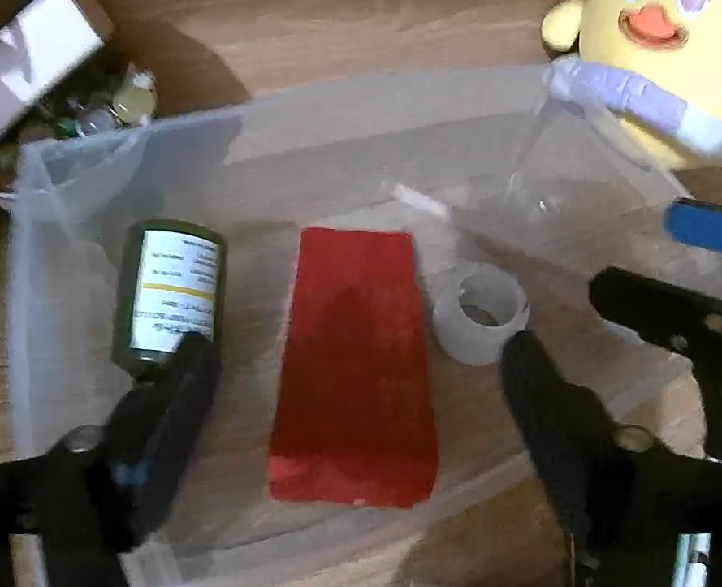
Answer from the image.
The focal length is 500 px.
From where the picture was taken, pixel 138,312 is about 158 mm away.
Measured point to point, pixel 512,312 and pixel 91,243 are 185 mm apart.
Measured from the camera, the closer of pixel 549,260 and pixel 114,283 is pixel 114,283.
